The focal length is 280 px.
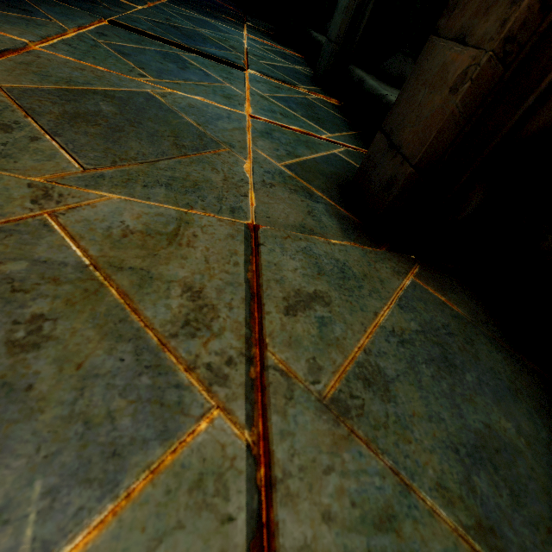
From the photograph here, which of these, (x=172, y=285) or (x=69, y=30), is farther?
(x=69, y=30)

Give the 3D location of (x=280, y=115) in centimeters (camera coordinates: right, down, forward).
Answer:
(3, -109, 186)

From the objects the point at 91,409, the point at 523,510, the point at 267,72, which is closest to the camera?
the point at 91,409

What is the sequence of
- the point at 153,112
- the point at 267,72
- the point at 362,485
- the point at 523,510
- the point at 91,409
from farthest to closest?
1. the point at 267,72
2. the point at 153,112
3. the point at 523,510
4. the point at 362,485
5. the point at 91,409

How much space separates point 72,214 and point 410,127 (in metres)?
1.12

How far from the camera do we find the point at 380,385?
0.65 metres

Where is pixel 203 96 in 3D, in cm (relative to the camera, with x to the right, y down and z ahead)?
(-44, -109, 168)

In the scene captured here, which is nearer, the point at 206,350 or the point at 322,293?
the point at 206,350

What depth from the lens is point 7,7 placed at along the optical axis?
1600 millimetres

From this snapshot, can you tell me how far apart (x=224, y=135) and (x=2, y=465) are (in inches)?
54.0

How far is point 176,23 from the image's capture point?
278 cm

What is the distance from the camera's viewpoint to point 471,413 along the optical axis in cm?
67

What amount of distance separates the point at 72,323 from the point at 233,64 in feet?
8.76

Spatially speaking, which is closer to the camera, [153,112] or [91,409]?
[91,409]

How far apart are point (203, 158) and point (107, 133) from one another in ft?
1.17

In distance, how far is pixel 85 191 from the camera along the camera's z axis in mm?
779

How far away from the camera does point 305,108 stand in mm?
2180

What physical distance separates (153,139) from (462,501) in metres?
1.44

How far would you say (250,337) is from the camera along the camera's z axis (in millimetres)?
635

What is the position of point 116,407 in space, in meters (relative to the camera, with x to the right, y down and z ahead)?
(-0.27, 0.22, 0.46)

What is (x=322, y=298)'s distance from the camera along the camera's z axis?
2.57 feet

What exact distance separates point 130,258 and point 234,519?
564 millimetres

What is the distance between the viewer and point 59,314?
53 cm
